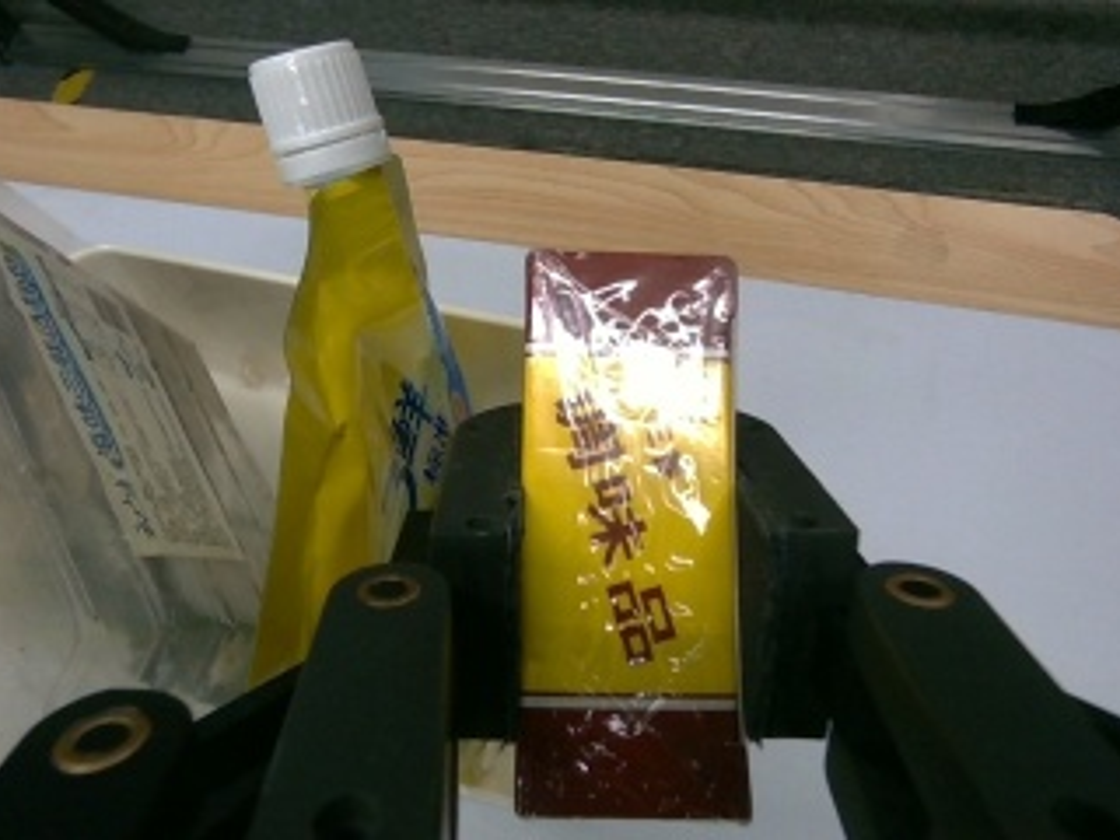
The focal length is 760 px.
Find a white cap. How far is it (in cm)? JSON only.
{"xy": [313, 96], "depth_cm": 12.3}
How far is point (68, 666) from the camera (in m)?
0.130
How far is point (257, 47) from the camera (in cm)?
126.9
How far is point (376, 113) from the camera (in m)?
0.130
